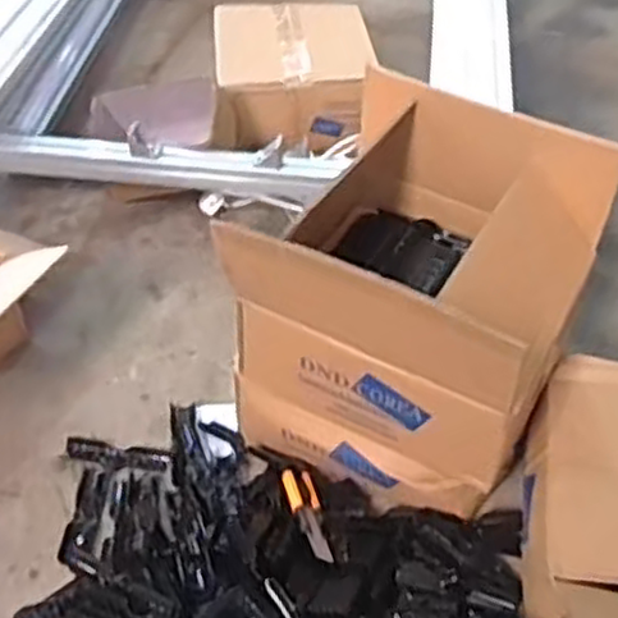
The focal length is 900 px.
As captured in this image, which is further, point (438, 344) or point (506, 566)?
point (506, 566)

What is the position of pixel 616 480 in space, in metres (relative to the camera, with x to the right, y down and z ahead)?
(0.329, 0.184, 0.939)

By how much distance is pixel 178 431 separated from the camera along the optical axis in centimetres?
111.3

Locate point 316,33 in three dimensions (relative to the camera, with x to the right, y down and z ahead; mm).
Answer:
(15, -481, 1591)

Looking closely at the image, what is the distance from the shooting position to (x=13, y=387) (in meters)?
1.163

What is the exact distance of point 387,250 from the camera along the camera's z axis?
107.2 centimetres

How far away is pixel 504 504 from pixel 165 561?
1.325 feet

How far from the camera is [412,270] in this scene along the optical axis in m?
1.046

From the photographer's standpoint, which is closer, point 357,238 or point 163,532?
point 163,532

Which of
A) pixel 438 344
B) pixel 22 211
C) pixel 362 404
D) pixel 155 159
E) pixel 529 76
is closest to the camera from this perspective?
pixel 438 344

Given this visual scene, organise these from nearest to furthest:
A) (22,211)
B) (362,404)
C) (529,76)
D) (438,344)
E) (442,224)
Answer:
(438,344), (362,404), (442,224), (22,211), (529,76)

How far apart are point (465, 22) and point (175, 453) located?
902 millimetres

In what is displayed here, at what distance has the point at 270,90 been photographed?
1.513 m

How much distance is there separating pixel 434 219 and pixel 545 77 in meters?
1.017

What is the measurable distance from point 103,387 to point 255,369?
276 mm

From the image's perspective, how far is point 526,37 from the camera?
205.7 centimetres

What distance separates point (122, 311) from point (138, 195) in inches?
10.89

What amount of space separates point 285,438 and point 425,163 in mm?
356

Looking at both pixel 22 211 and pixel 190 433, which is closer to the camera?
pixel 190 433

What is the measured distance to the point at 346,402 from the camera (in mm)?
947

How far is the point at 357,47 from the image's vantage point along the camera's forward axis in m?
1.589

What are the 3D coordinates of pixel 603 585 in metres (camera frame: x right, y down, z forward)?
(0.277, 0.261, 0.822)

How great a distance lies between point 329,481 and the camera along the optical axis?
3.488 feet
